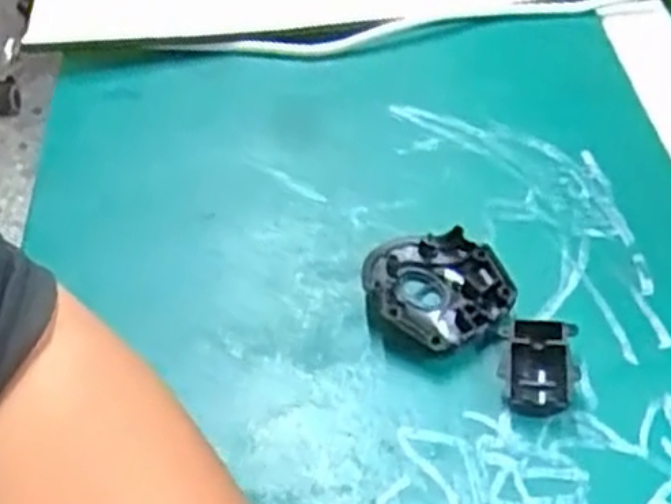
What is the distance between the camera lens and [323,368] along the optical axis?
37.3cm

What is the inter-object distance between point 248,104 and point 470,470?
0.781 feet

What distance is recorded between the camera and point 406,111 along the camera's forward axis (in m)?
0.484

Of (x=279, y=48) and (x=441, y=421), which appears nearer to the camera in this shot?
(x=441, y=421)

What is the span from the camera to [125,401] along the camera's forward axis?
0.288m

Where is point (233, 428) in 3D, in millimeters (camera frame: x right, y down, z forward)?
(-37, 64, 353)

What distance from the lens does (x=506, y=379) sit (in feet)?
1.182

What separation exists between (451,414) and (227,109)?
213 mm

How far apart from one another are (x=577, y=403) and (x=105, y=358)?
170 millimetres

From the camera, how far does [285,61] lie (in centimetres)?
51.5

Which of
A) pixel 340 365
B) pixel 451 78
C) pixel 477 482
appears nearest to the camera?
pixel 477 482

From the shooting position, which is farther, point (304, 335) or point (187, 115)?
point (187, 115)

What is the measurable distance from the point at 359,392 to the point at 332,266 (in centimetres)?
6.8

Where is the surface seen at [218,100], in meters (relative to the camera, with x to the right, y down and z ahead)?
(-0.060, -0.078, 0.498)

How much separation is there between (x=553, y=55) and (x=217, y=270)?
8.59 inches

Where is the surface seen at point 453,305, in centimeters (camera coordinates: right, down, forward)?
(4.8, 2.2, 38.7)

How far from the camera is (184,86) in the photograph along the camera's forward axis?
50.4 centimetres

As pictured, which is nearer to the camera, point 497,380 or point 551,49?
point 497,380

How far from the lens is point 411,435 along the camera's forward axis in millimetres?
348

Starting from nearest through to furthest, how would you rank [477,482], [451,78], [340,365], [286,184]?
[477,482]
[340,365]
[286,184]
[451,78]

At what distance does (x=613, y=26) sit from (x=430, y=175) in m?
0.166

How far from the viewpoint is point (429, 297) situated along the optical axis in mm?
394

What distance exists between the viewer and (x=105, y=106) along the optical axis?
1.613ft
